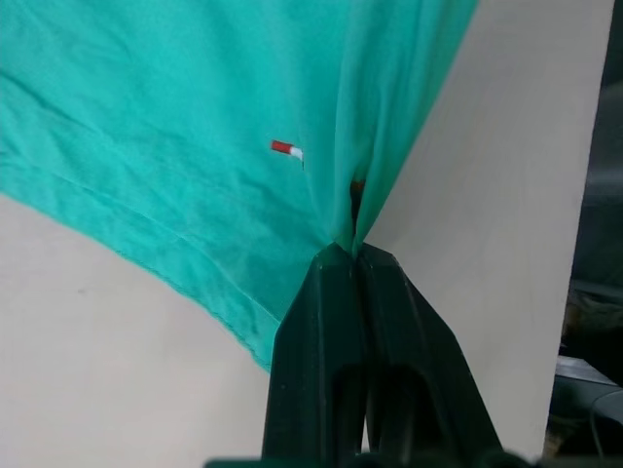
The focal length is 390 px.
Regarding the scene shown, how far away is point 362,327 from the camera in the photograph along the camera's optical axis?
6.7 cm

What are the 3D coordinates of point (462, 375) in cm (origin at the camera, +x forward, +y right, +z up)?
(6.3, 2.5, -2.3)

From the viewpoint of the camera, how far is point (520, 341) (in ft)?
0.456

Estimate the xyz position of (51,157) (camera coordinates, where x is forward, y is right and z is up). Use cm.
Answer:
(14.0, -9.6, 3.0)

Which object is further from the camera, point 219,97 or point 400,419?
point 219,97

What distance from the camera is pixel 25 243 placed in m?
0.167

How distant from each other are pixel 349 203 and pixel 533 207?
0.086 meters

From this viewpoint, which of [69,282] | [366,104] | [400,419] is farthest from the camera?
[69,282]

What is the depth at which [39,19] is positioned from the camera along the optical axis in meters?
0.134

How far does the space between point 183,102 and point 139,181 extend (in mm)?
32

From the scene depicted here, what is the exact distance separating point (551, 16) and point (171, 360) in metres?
0.190

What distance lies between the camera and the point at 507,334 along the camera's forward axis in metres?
0.139

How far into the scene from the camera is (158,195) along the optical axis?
13.6 centimetres

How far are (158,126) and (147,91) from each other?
13 millimetres

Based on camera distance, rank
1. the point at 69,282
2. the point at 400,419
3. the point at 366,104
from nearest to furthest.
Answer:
the point at 400,419 → the point at 366,104 → the point at 69,282

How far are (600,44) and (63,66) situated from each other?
0.190 meters

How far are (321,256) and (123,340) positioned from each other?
0.395 ft

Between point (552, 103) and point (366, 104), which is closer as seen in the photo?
point (366, 104)

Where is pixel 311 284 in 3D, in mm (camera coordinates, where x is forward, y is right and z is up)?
(77, 0, -9)

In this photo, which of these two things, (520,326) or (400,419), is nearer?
(400,419)

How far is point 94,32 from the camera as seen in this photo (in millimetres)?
133

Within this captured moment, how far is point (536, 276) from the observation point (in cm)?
13.8

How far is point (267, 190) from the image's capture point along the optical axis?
120 millimetres
